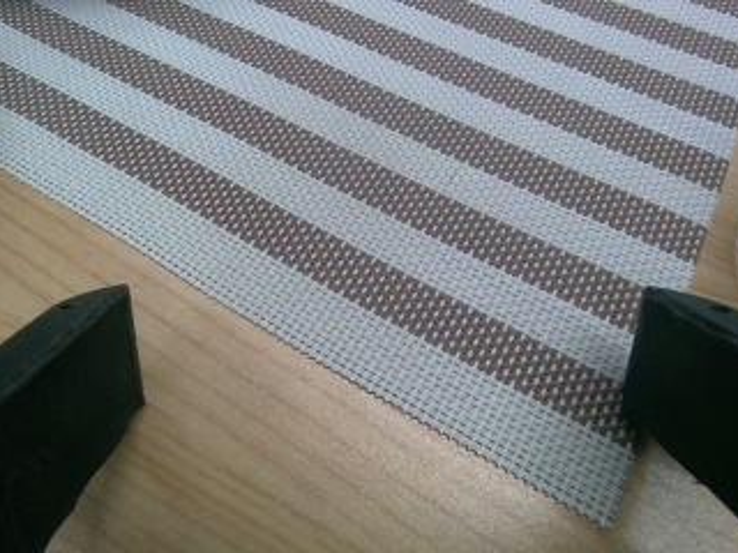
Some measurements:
Relative to the camera, pixel (98, 501) sits at a depth of 8 centimetres.
Relative to the camera, pixel (413, 434) sits at a depth of 9 centimetres.
Relative to the camera, pixel (266, 319) sits at a depth of 10 centimetres.
